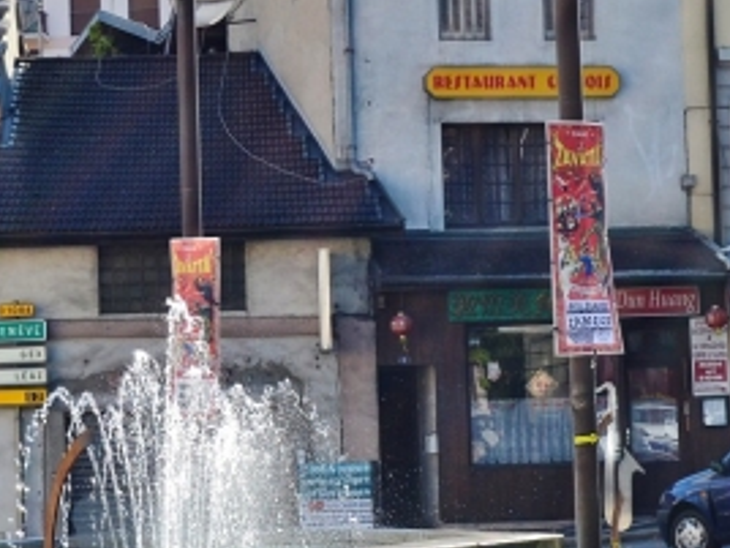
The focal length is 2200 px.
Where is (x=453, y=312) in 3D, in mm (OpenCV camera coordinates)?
(1314, 569, 32916)

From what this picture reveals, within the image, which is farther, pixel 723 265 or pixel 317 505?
pixel 723 265

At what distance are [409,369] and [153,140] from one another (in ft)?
17.7

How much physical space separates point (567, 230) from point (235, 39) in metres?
25.3

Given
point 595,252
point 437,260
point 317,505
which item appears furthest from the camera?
point 437,260

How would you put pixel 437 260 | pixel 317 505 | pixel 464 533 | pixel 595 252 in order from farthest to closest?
pixel 437 260
pixel 317 505
pixel 464 533
pixel 595 252

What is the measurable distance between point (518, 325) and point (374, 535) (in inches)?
581

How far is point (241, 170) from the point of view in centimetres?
3383

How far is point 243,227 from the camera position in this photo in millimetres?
32359

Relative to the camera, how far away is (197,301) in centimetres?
2008

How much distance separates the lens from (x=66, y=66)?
35.9 metres

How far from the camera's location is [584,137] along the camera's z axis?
15244 millimetres

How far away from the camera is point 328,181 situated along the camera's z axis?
3334cm

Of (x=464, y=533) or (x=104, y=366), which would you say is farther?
(x=104, y=366)

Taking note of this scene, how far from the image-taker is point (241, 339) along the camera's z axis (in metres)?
32.6

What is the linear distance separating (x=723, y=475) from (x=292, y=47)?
14745 millimetres

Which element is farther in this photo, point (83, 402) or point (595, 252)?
point (83, 402)

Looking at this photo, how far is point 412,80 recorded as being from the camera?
33986 millimetres

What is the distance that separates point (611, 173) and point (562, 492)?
5.06 meters

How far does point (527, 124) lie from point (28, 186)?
7.81 m

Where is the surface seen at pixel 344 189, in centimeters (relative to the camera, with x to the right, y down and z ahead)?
(-31, -127, 3311)

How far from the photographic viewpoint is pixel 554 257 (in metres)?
15.2

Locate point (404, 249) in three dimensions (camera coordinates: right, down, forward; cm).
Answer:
(59, -37, 3328)
